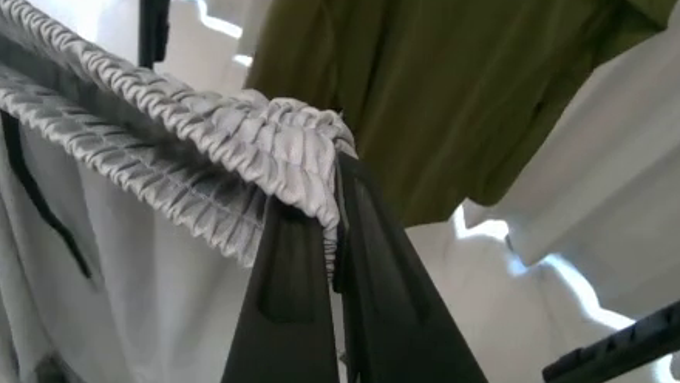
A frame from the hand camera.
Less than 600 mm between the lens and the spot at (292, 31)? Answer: yes
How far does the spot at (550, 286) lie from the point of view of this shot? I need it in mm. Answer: Close to 1343 mm.
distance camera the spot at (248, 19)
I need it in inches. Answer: I'd say 56.2 in.
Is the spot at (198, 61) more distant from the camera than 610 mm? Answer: yes
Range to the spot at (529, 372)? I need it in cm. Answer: The depth is 118.2 cm.
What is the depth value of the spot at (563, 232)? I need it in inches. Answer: Roughly 49.0 in.
